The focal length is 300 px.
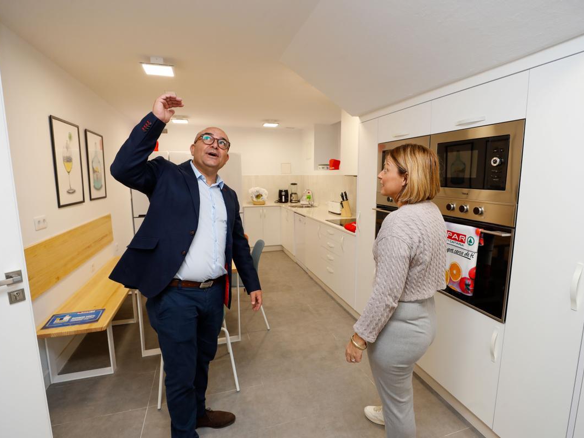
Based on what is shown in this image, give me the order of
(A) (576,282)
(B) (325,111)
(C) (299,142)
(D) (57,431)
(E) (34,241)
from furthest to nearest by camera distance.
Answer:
(C) (299,142)
(B) (325,111)
(E) (34,241)
(D) (57,431)
(A) (576,282)

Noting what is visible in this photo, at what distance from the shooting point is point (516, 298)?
4.81 ft

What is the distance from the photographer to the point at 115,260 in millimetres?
3606

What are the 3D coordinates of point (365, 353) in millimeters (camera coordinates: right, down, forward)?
(613, 1122, 2501)

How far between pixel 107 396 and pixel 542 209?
2.79 metres

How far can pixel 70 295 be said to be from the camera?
254 centimetres

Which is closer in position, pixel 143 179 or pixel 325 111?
pixel 143 179

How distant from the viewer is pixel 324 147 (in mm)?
5545

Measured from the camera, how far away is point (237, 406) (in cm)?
197

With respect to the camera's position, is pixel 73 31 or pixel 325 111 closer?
pixel 73 31

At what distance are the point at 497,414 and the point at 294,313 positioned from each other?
2.04 metres

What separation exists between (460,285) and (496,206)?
0.50m

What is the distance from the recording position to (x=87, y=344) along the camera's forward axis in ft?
9.03

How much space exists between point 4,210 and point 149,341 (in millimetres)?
1859

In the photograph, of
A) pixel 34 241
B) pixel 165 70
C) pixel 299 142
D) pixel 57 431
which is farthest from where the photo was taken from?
pixel 299 142

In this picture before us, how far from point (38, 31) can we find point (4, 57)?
0.93 feet

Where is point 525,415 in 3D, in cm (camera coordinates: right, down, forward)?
(112, 94, 142)

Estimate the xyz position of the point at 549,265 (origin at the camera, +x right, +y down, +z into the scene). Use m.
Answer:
(1.13, 0.21, 1.31)

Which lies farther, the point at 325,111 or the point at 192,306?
the point at 325,111

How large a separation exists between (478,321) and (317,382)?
3.89 feet

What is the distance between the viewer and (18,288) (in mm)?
1319

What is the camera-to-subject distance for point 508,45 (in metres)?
1.35

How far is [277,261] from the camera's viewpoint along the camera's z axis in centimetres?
533
